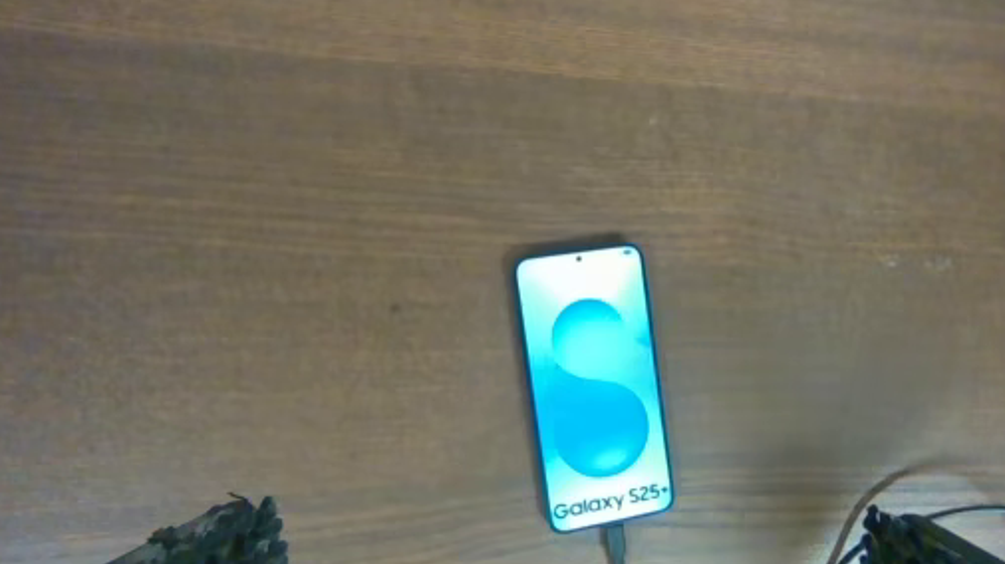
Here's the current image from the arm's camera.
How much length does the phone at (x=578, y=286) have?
15.6 centimetres end to end.
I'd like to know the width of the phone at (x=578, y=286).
Somewhere near 7.4 centimetres.
